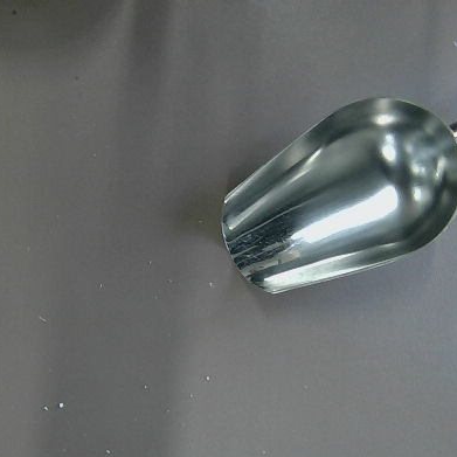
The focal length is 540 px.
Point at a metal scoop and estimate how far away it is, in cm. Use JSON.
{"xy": [366, 187], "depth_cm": 32.9}
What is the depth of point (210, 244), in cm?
36.4
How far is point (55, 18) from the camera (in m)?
0.375
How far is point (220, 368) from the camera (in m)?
0.361
